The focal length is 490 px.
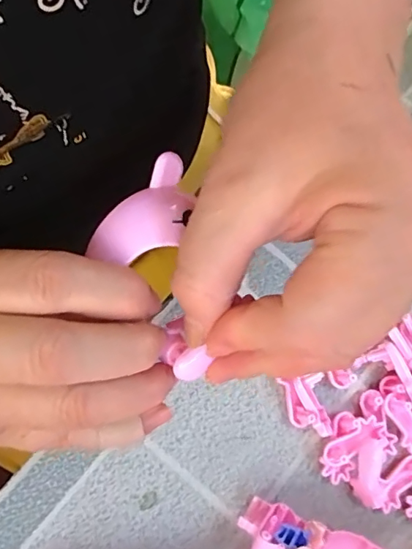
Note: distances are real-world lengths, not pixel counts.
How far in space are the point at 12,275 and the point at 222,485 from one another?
18.5 centimetres

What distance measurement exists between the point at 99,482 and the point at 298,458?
11.6 cm

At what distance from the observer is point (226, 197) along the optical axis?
0.480ft

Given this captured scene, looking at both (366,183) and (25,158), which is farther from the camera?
(25,158)

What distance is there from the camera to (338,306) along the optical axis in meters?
0.13

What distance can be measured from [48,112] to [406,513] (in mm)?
286

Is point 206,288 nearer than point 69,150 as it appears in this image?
Yes

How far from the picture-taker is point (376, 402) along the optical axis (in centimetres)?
28.8

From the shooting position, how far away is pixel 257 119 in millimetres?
149

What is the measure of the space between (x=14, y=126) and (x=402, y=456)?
273 millimetres

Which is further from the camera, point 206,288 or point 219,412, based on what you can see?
point 219,412

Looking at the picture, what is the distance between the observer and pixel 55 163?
0.27m

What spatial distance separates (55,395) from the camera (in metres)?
0.15

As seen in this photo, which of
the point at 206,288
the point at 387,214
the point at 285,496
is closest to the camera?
the point at 387,214

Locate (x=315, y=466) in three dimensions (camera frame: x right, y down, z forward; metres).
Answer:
(0.064, 0.113, 0.282)

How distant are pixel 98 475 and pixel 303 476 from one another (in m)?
0.12

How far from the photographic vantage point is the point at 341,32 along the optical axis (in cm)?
16.0

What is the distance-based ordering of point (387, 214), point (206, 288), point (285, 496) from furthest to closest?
point (285, 496) > point (206, 288) > point (387, 214)

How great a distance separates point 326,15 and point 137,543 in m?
0.26

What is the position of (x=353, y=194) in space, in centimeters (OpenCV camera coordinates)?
(3.9, -2.1, 13.6)

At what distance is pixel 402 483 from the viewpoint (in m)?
0.28

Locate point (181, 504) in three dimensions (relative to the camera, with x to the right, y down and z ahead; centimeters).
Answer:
(-1.4, 13.1, 26.7)

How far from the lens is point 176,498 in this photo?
0.877ft
